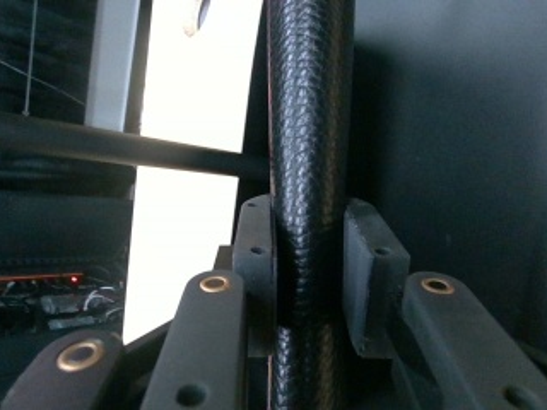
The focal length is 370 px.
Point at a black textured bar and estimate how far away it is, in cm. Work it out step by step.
Position in the image: (310, 24)
Edge pixels: (274, 204), (342, 204)
Size in pixels = 342 − 274 = 68 px
Actual size ≈ 1.7 cm
Distance from the camera = focal length × actual size ÷ size in pixels = 370 × 1.7 ÷ 68 = 9.2 cm
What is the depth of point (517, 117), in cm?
12.6
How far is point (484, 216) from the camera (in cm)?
13.4
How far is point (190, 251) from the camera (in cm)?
29.0
